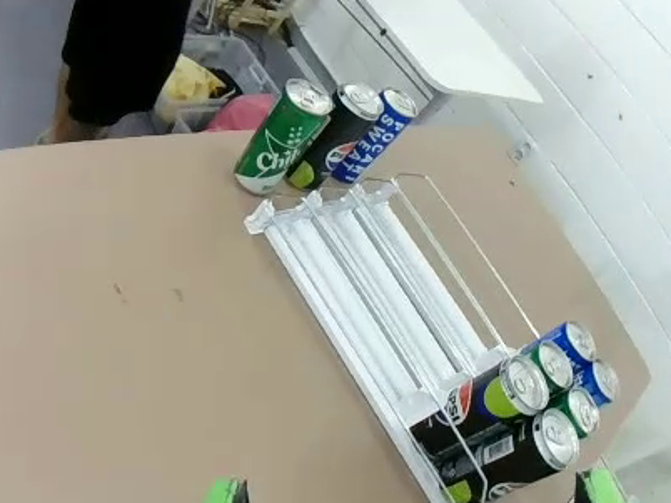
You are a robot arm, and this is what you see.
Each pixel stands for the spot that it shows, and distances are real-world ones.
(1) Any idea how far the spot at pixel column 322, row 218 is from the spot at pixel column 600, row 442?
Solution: Somewhere around 515mm.
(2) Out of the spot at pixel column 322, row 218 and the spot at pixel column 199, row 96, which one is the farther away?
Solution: I think the spot at pixel column 199, row 96.
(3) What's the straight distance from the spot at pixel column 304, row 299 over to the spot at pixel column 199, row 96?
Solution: Roughly 1521mm in a straight line.
